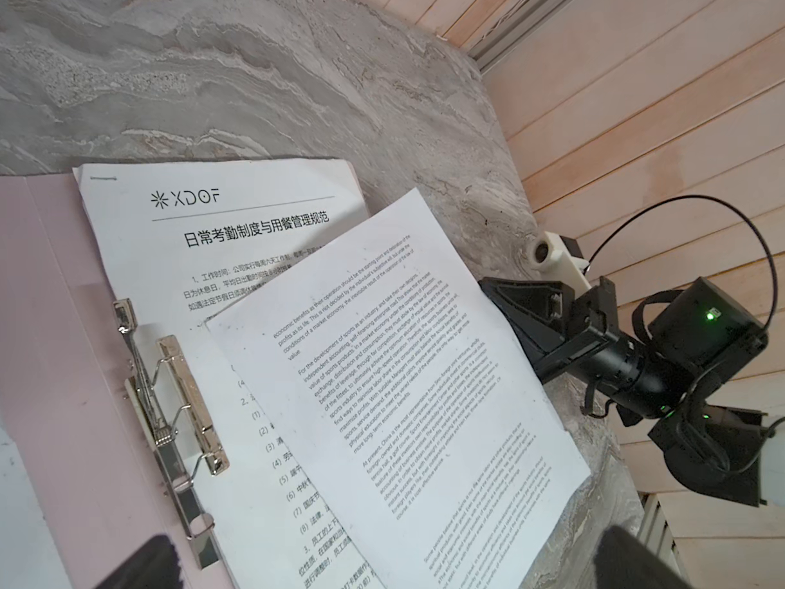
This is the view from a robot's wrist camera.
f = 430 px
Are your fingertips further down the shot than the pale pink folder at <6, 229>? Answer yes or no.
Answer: Yes.
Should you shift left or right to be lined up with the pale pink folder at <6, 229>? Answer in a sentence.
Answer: To grasp the pale pink folder at <6, 229>, the jaws have to slide left.
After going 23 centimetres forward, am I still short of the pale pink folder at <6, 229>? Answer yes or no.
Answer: No.
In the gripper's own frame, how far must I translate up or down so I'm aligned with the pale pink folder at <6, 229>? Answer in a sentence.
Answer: The up/down move of the end effector in its own frame that lines it up with the pale pink folder at <6, 229> is 2.9 centimetres up.
